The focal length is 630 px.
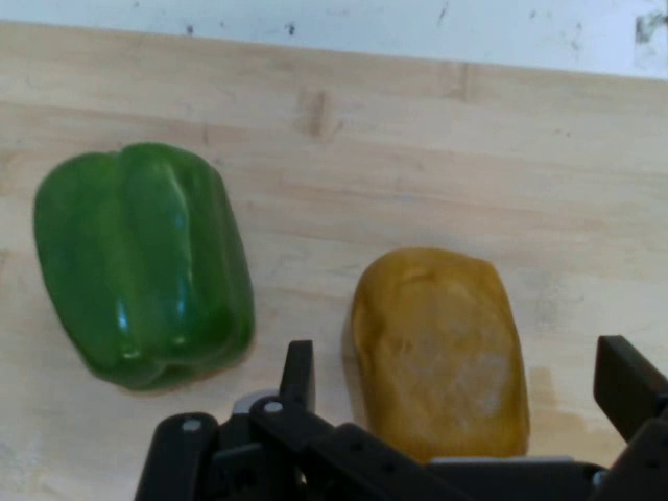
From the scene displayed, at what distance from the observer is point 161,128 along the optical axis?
0.977 feet
